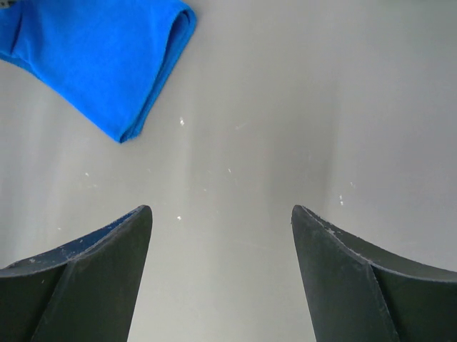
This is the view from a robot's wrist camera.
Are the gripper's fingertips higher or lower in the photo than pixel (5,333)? Higher.
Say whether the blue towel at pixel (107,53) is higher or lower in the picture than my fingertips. Higher.
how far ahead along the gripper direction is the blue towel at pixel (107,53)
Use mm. 241 millimeters.
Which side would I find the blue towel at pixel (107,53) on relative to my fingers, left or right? Left.
